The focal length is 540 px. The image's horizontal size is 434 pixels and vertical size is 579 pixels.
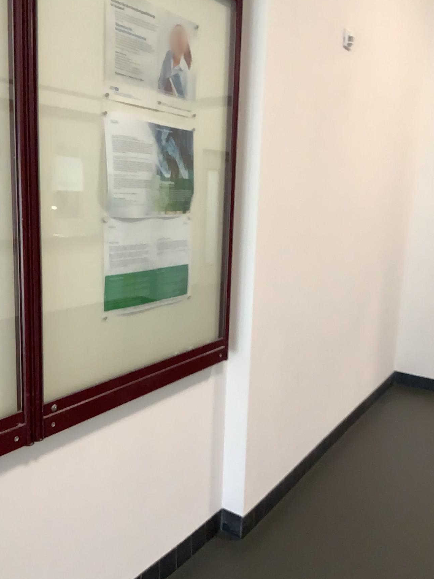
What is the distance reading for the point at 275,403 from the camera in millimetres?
2505

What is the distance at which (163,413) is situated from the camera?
1.96 m

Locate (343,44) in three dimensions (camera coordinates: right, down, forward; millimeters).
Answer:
(614, -1193, 2633)

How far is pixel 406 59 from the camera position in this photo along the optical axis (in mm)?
3587

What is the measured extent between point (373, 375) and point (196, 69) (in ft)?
8.95

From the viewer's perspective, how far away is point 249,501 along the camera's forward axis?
7.92 ft

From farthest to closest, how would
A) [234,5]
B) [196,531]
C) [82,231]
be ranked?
[196,531]
[234,5]
[82,231]

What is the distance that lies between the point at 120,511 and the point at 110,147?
1.19 metres

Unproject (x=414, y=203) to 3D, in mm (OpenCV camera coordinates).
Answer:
(1459, -638, 4039)

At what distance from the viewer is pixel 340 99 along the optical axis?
2.71 meters

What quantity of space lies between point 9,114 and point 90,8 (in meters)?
0.40

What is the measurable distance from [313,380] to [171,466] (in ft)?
3.57

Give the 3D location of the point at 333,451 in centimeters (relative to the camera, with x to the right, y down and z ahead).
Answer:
(66, 91, 310)

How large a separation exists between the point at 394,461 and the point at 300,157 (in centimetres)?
176

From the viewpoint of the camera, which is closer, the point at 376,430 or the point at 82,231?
the point at 82,231

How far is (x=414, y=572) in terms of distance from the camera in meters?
2.18

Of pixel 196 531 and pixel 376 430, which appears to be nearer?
pixel 196 531

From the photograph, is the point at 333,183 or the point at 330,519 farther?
the point at 333,183

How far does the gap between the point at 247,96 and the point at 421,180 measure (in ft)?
7.97

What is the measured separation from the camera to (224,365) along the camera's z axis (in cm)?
224

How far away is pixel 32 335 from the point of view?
1.37m

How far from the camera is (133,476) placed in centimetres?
188

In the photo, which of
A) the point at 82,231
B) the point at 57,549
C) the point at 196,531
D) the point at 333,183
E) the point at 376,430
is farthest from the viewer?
the point at 376,430
